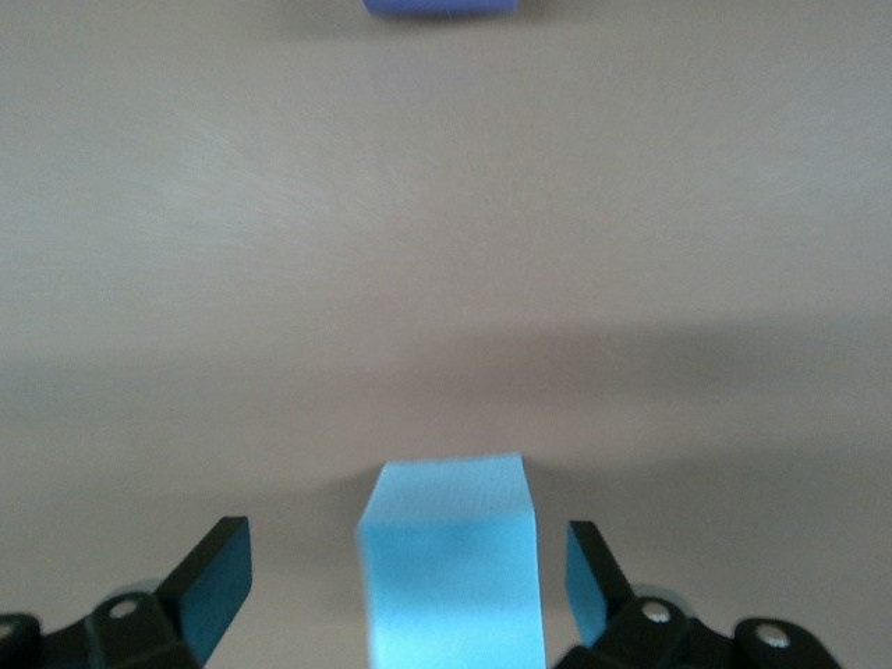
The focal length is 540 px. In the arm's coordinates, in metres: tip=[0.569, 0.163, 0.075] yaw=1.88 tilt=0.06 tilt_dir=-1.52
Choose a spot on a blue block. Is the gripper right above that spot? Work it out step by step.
Blue block: at (449, 558)
Where the gripper would land: (418, 514)
Offset right in the picture: about 0.010 m
Offset up in the picture: about -0.012 m
Picture right, in the arm's axes = (cos(yaw), sin(yaw)) = (cos(1.88), sin(1.88)) = (-0.304, 0.953)
Picture up, in the arm's axes = (-sin(yaw), cos(yaw)) = (-0.953, -0.304)
Move = offset right * picture right + offset up * picture up = 0.010 * (-0.304, 0.953) + (-0.012) * (-0.953, -0.304) = (0.008, 0.013) m
Target = tip + move = (0.569, 0.163) + (0.008, 0.013) = (0.577, 0.176) m
Length of the move = sqrt(0.008^2 + 0.013^2) = 0.015 m
Lined up (within 0.02 m)? 0.015 < 0.02, so yes
